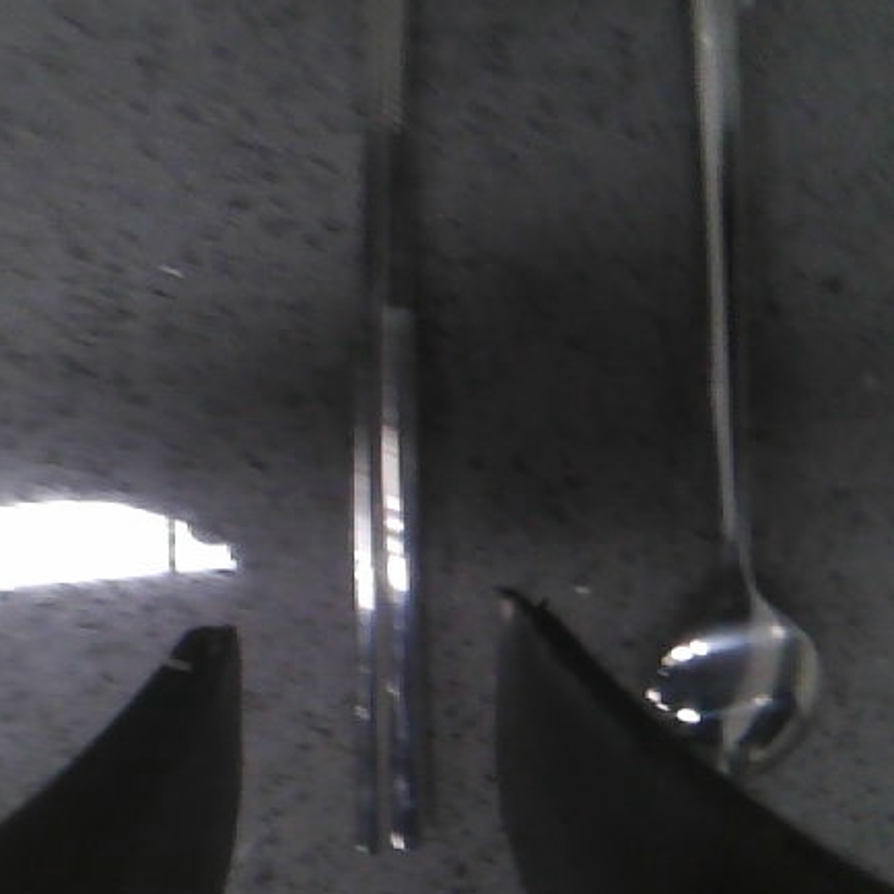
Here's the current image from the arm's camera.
the spoon left/right of gripper = right
TCP to the spoon along tool axis (inches) = 3
